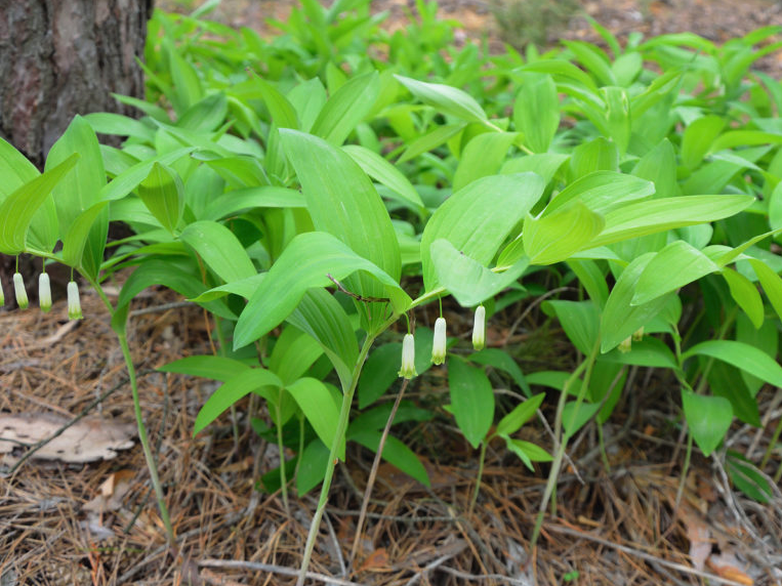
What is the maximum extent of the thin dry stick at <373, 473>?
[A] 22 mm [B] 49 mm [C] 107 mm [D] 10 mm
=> [C] 107 mm
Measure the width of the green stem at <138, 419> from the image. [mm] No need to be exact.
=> 3 mm
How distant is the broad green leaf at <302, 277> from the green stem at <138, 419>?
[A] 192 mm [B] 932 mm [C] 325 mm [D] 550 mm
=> [A] 192 mm
